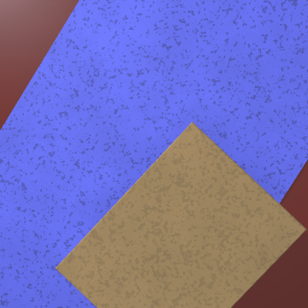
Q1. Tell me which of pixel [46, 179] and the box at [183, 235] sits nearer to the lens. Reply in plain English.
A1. Between pixel [46, 179] and the box at [183, 235], the one closer to the camera is the box at [183, 235].

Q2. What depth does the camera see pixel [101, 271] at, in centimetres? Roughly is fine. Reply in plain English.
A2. From the lens, pixel [101, 271] is about 22 centimetres away.

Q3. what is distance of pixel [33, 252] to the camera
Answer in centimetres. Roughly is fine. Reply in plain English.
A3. Pixel [33, 252] has a depth from the camera of 32 centimetres.

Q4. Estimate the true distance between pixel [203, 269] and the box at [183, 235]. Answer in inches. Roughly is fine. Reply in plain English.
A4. The actual distance between pixel [203, 269] and the box at [183, 235] is close to 1 inch.

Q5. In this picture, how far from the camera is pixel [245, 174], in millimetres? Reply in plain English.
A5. The z-distance from the camera to pixel [245, 174] is 204 millimetres.

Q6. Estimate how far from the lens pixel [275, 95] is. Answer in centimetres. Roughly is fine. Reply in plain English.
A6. The camera sees pixel [275, 95] at a depth of 28 centimetres.

